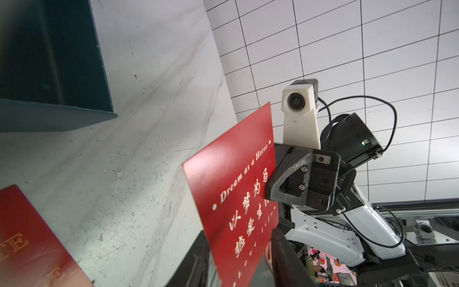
Query: In the approach direction, what's the distance between the fingertips and the red postcard near (228,171), in mm?
Result: 20 mm
Query: In the camera on the hand, the red postcard near (228,171) is how much up or down from the gripper center line, in mm?
Result: Up 29 mm
